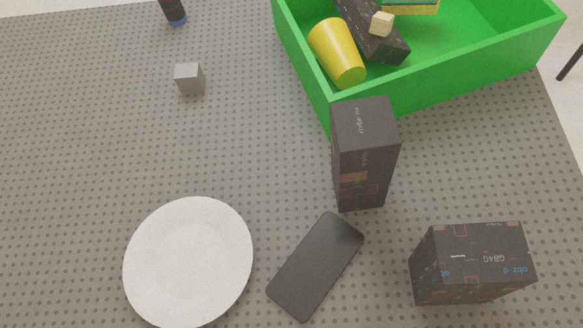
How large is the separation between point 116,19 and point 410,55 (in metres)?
0.65

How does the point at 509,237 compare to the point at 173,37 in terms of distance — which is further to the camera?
the point at 173,37

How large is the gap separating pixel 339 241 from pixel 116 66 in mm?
590

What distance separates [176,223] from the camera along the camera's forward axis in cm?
63.8

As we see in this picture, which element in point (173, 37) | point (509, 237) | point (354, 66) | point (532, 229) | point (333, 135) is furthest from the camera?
point (173, 37)

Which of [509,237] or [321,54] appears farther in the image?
[321,54]

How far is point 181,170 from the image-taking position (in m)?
0.69

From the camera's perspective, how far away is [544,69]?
5.631 ft

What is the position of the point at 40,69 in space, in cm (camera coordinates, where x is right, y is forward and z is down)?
(-54.0, 83.9, -20.2)

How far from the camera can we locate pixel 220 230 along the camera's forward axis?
0.63 metres

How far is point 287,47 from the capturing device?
0.76 m

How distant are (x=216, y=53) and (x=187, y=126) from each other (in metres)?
0.18

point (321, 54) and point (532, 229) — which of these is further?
point (321, 54)

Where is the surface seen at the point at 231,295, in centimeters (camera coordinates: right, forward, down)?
(-8.8, 56.9, 19.2)

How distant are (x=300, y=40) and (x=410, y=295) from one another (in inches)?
16.82

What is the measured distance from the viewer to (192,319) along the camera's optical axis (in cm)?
56.0

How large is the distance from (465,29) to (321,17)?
0.29 metres

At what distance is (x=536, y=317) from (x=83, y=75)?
91.0 centimetres

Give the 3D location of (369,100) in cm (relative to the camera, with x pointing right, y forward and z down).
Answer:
(9.5, 47.4, -7.7)

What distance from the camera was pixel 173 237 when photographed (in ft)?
2.07

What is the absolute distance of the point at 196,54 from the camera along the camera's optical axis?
2.671ft

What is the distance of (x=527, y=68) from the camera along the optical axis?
70.7 cm

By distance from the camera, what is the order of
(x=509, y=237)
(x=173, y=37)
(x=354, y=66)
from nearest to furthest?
(x=509, y=237), (x=354, y=66), (x=173, y=37)
